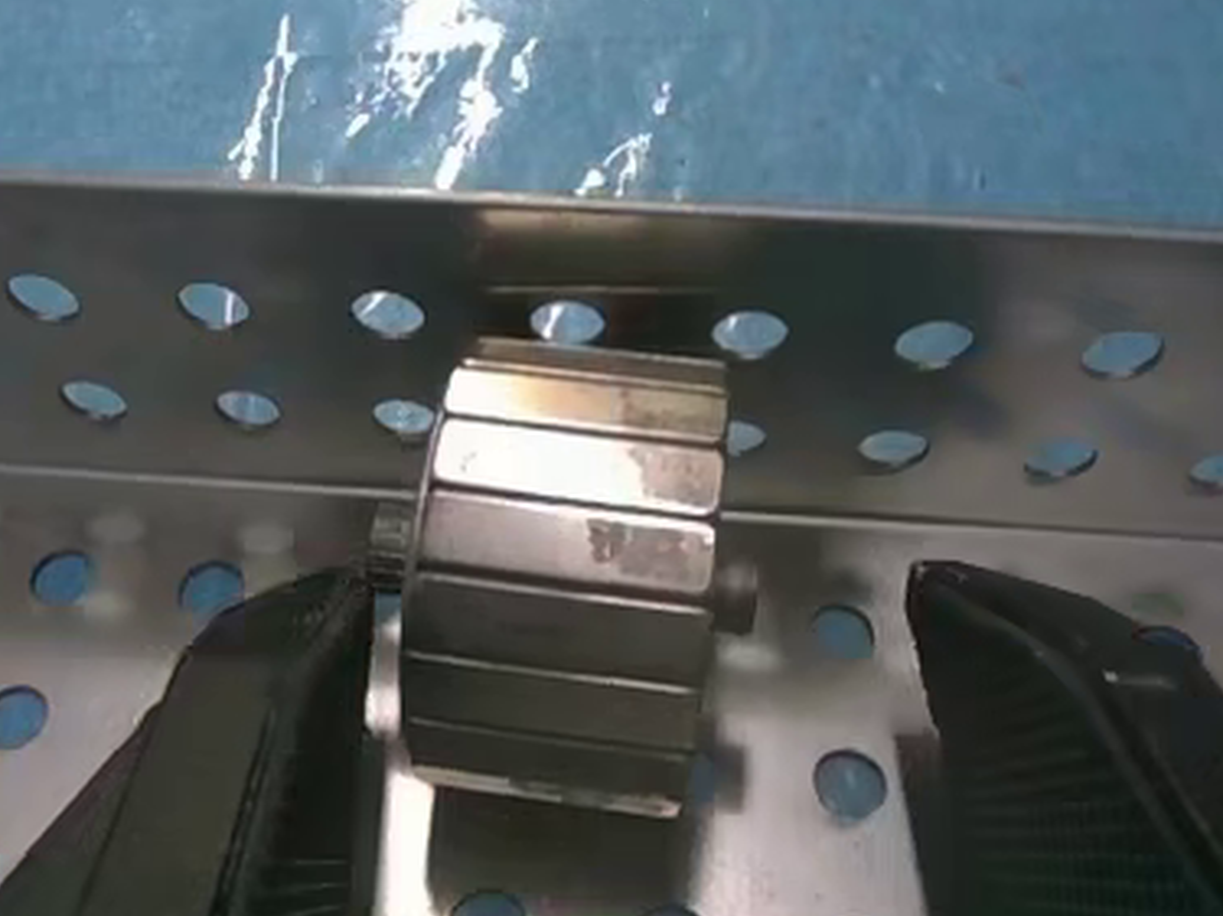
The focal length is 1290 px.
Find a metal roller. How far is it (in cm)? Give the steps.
Position in the image: (565, 568)
Edges: (540, 797), (585, 349)
Size in pixels = √((585 - 540)² + (797 - 349)²) = 450 px
True size ≈ 3.4 cm
Depth = focal length × true size / size in pixels = 1290 × 3.4 / 450 = 9.7 cm
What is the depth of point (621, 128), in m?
0.151
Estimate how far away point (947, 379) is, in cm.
10.7
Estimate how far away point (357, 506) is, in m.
0.125
